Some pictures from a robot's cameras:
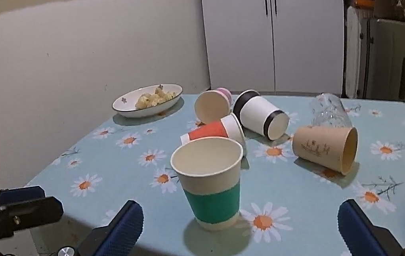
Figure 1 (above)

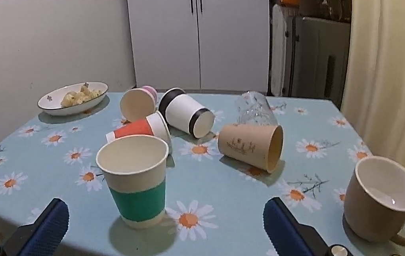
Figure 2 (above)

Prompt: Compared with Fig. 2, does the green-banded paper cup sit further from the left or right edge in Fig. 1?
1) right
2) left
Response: 2)

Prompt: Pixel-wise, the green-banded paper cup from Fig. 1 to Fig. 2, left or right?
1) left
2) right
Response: 1)

